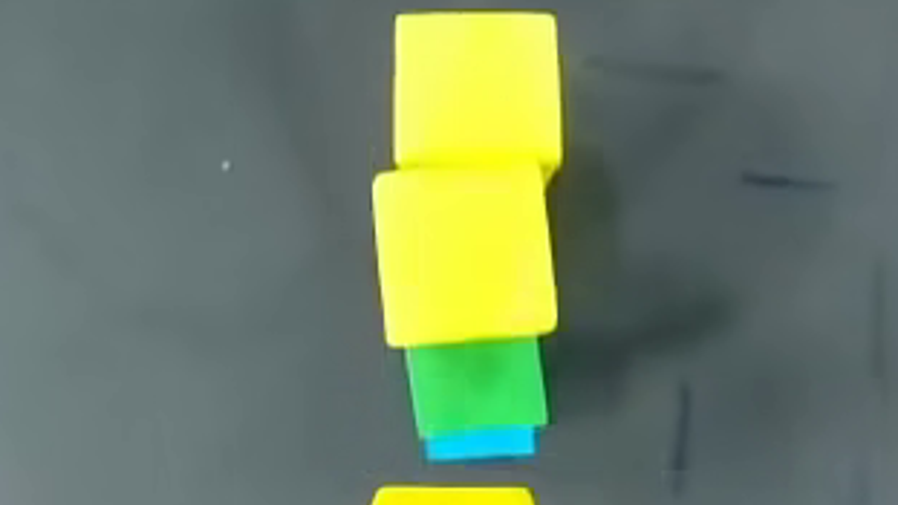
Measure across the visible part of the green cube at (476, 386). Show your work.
Actual size ~ 2.9 cm
Edges: (412, 393), (541, 379)
Size in pixels = sqrt((541 - 412)**2 + (393 - 379)**2) = 130 px
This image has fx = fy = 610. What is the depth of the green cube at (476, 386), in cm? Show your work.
Distance = focal length * actual size / size in pixels = 610 * 2.9 / 130 = 13.6 cm
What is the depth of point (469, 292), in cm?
10.6
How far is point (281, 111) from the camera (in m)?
0.196
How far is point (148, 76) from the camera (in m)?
0.196
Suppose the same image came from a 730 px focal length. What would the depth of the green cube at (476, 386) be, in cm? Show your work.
Distance = focal length * actual size / size in pixels = 730 * 2.9 / 130 = 16.3 cm
